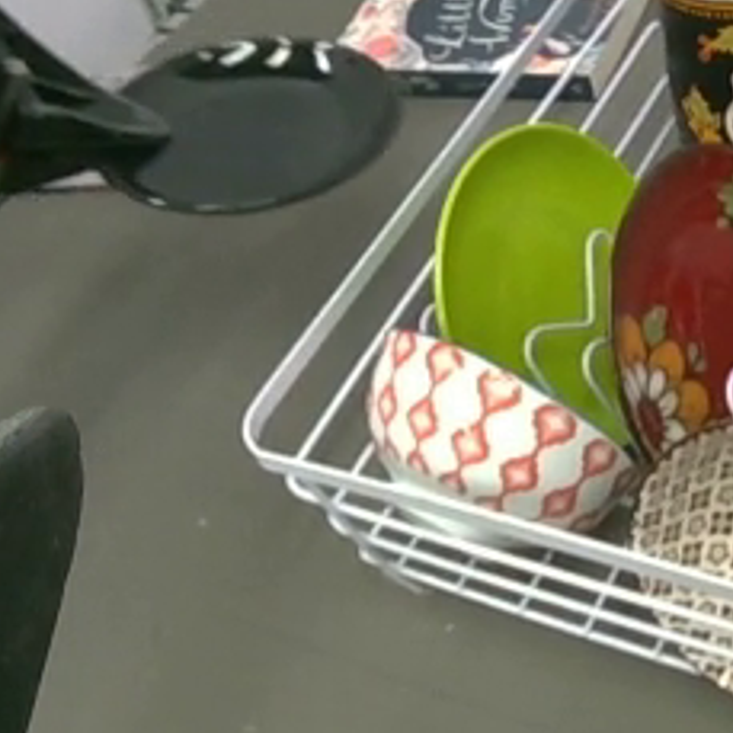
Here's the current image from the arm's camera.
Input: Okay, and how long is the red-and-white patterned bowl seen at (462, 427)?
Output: I'd put the red-and-white patterned bowl seen at (462, 427) at 10.2 centimetres.
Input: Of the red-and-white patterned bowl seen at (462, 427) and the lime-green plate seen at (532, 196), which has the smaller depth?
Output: Should be the red-and-white patterned bowl.
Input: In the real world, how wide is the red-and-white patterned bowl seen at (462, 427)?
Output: About 4.9 centimetres.
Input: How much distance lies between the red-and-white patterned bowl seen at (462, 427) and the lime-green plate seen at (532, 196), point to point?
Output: 13.5 centimetres
